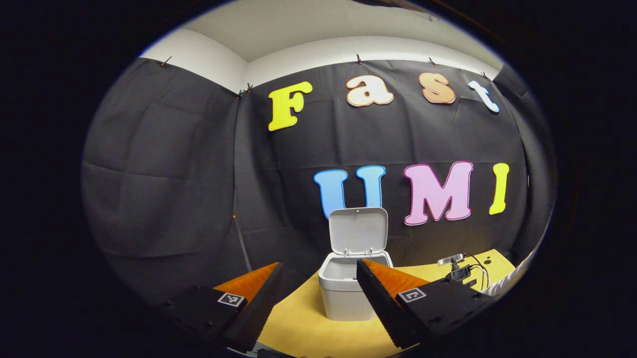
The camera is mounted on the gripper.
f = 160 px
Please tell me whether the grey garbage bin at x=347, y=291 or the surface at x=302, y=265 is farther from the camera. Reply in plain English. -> Ranking the grey garbage bin at x=347, y=291 and the surface at x=302, y=265 by depth, the farther comes out as the surface at x=302, y=265.
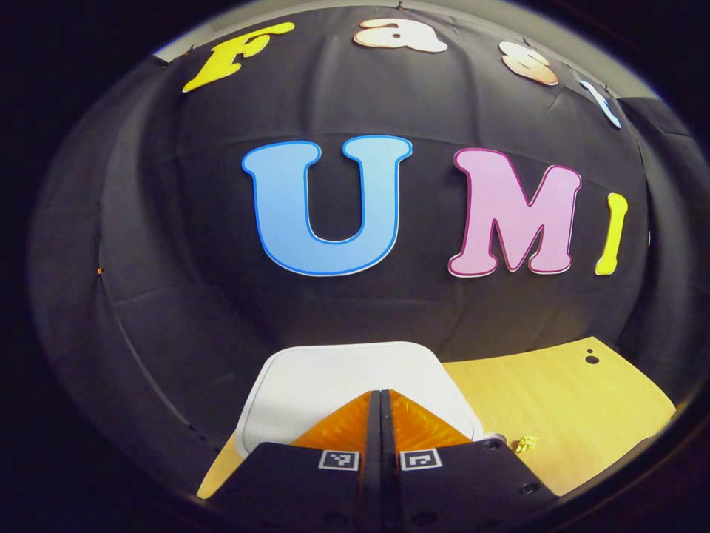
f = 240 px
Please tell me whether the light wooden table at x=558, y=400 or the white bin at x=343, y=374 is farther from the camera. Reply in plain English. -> Ranking the light wooden table at x=558, y=400 and the white bin at x=343, y=374 by depth, the farther comes out as the light wooden table.
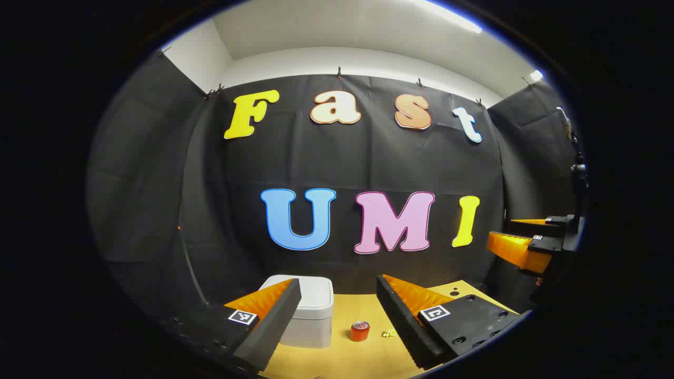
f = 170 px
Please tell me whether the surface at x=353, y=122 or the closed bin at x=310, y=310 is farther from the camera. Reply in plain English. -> Ranking the surface at x=353, y=122 and the closed bin at x=310, y=310 by depth, the farther comes out as the surface at x=353, y=122.
